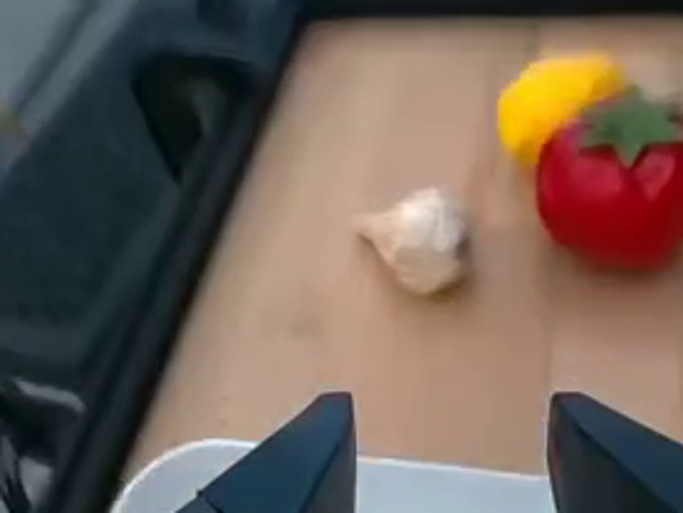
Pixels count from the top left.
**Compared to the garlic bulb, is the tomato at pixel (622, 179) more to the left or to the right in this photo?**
right

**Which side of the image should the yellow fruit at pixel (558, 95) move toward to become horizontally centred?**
left

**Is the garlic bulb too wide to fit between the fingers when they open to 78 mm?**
no

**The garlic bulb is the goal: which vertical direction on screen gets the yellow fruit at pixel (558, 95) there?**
down

